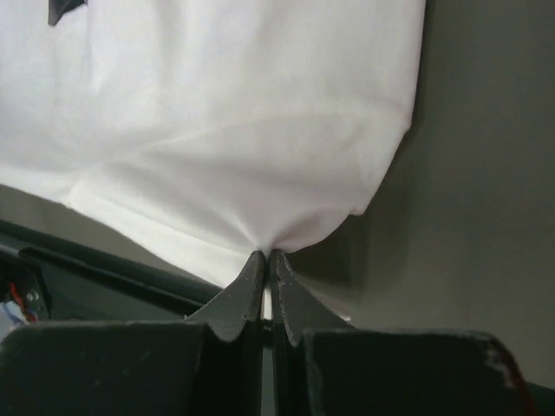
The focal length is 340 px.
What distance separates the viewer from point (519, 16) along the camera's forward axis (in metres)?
0.122

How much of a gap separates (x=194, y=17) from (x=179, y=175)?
3.35 inches

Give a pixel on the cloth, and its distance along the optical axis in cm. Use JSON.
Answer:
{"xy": [225, 131], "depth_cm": 18.7}

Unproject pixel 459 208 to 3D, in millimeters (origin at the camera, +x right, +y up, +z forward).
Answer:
(84, 1, 156)

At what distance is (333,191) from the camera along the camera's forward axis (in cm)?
17.1

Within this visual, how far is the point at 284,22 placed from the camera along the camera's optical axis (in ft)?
0.518

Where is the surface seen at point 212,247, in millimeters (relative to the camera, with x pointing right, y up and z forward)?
(-38, -21, 198)

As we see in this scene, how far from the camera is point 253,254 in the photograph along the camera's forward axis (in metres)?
0.134

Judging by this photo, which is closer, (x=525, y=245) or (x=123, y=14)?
(x=525, y=245)

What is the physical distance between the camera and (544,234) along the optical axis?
14.3 cm

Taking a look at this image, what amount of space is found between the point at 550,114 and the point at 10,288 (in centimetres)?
56.4

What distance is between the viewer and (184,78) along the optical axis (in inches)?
7.50

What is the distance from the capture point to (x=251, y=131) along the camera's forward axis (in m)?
0.180

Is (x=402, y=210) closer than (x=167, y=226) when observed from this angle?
Yes

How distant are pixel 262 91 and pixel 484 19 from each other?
9.8 cm

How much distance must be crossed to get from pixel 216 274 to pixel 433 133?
13.8cm

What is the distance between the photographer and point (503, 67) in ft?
0.425

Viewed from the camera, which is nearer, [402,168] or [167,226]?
[402,168]
